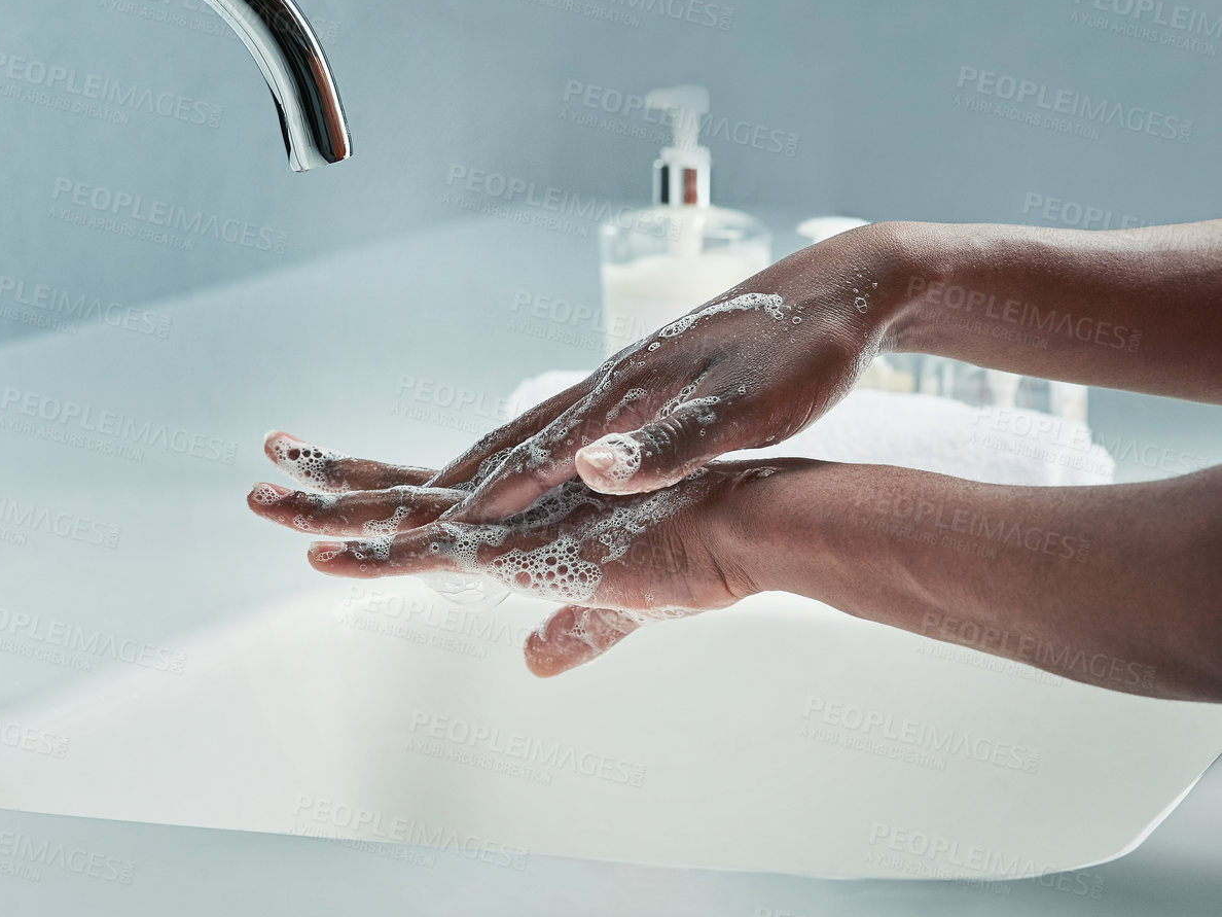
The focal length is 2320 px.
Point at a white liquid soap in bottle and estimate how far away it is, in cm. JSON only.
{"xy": [677, 236], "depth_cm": 118.4}
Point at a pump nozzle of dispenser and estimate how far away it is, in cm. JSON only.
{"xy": [683, 147], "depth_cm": 119.5}
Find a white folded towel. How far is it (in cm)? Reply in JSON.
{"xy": [923, 436], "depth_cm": 99.9}
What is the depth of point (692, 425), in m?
0.710
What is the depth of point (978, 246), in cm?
78.3
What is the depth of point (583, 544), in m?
0.744
